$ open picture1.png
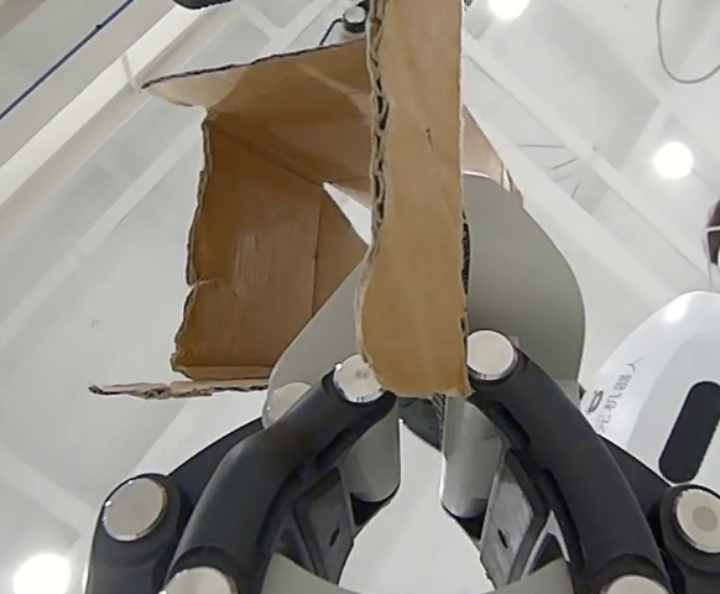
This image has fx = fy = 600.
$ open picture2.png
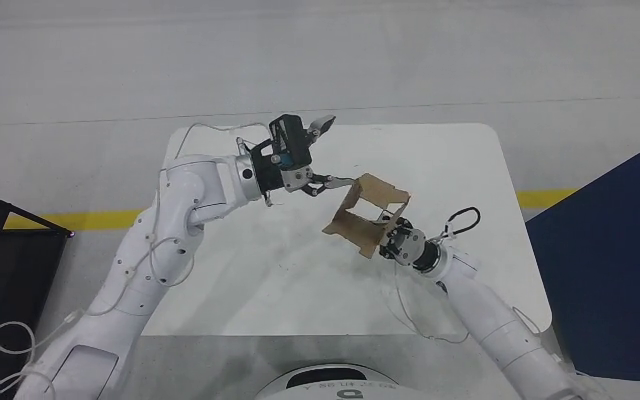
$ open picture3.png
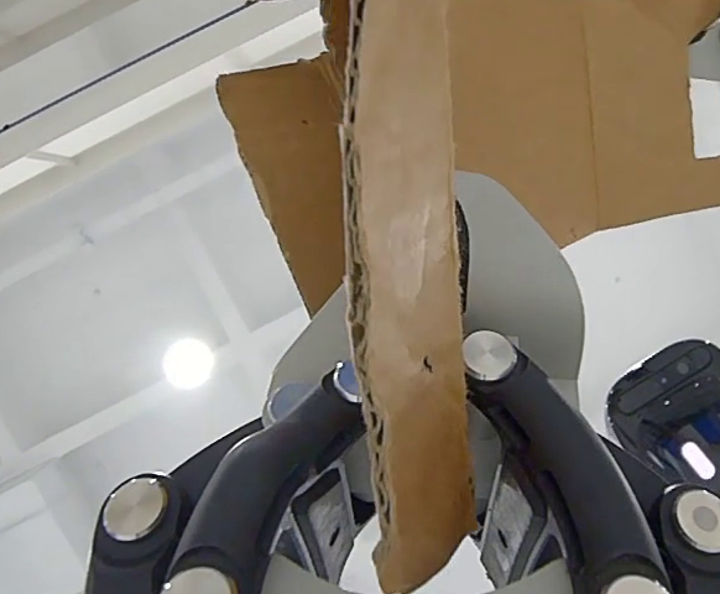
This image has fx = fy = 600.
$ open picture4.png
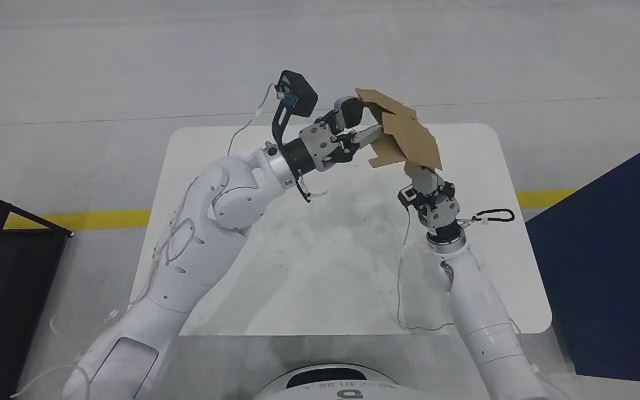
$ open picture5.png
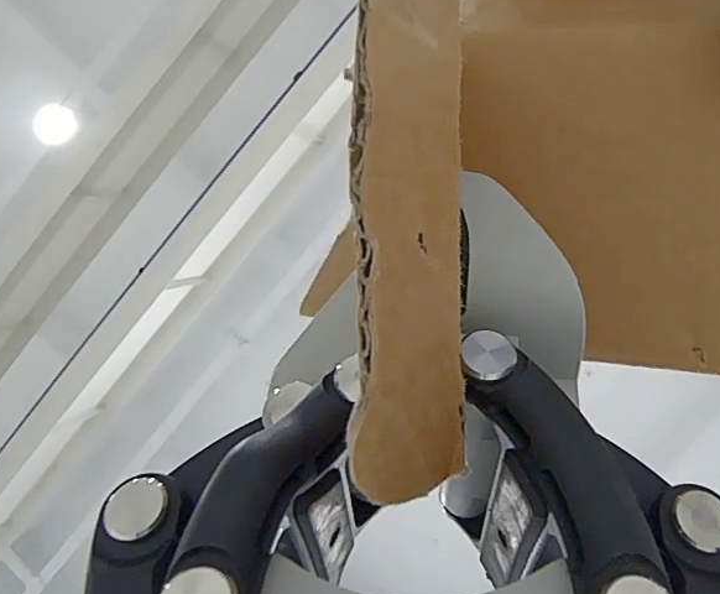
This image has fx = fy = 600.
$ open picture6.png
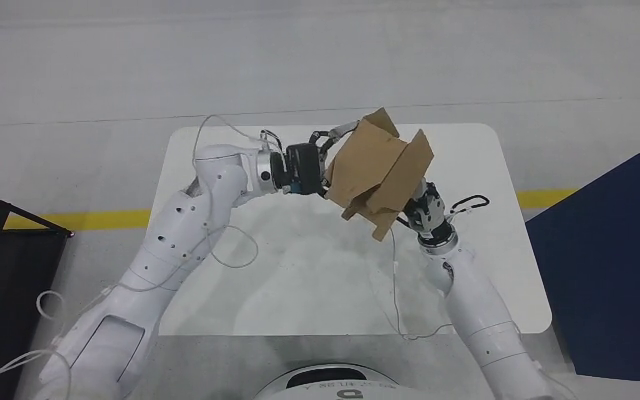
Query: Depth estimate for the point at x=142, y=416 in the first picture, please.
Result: 3.78 m
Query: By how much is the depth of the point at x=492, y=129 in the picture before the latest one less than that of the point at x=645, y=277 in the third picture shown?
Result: 3.60 m
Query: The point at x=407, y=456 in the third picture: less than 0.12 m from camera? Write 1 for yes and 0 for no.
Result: 1
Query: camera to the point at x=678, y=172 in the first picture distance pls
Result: 4.37 m
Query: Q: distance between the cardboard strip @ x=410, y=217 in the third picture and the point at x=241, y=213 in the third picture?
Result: 4.01 m
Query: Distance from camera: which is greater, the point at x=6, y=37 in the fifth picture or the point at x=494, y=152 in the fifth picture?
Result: the point at x=6, y=37 in the fifth picture
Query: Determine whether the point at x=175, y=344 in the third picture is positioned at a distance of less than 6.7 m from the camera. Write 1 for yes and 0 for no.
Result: 1
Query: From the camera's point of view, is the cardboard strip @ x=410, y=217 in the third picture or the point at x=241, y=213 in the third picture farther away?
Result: the point at x=241, y=213 in the third picture
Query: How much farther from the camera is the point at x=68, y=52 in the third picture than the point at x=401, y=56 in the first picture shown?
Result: 3.61 m
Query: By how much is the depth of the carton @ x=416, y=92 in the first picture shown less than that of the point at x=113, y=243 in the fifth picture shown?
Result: 4.33 m
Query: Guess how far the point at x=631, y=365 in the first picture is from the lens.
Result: 0.42 m
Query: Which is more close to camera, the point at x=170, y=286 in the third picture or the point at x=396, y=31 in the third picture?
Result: the point at x=396, y=31 in the third picture
